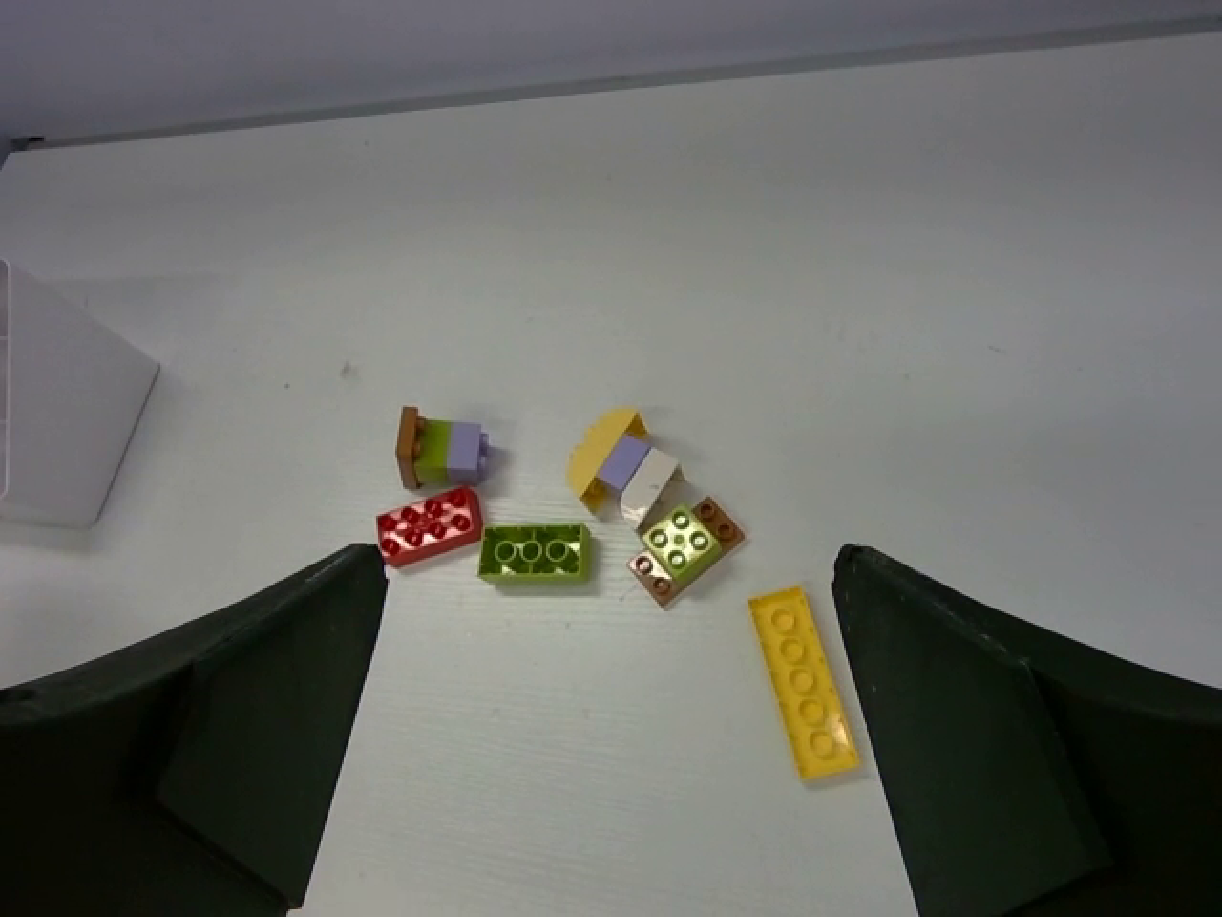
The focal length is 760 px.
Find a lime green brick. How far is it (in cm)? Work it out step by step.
Pixel: (680, 543)
Opposite edges: (661, 520), (703, 568)
Apparent span = sqrt((703 - 661)**2 + (568 - 520)**2) = 64 px
True span ~ 3.5 cm
Distance = focal length * true span / apparent span = 760 * 3.5 / 64 = 41.6 cm
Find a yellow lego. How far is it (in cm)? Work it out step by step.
Pixel: (812, 711)
Opposite edges: (775, 593), (830, 772)
Apparent span = sqrt((830 - 775)**2 + (772 - 593)**2) = 187 px
True span ~ 9.3 cm
Distance = focal length * true span / apparent span = 760 * 9.3 / 187 = 37.8 cm
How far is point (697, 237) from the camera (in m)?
0.527
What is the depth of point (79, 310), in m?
0.530
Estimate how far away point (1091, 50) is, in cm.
51.5
